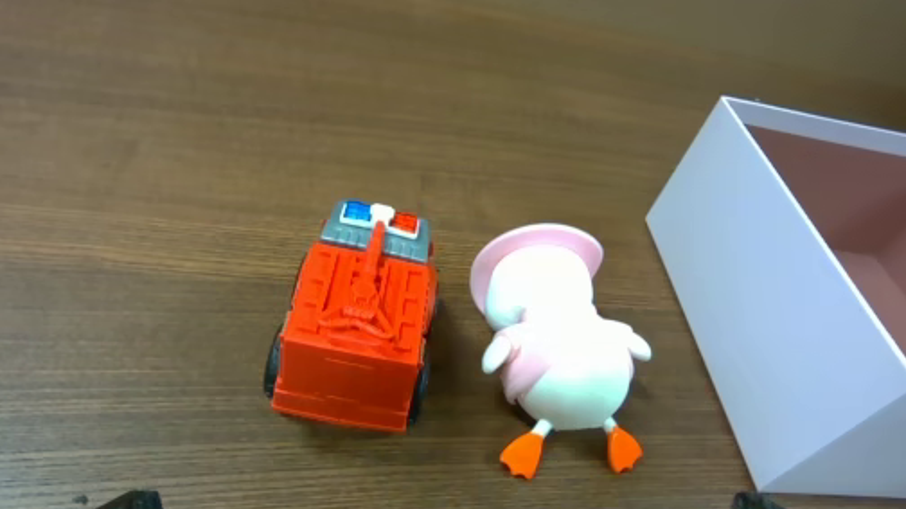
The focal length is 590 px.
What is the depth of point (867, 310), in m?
0.22
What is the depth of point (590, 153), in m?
0.42
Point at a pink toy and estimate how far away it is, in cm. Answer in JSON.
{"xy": [563, 351], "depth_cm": 23.5}
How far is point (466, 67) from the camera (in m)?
0.47
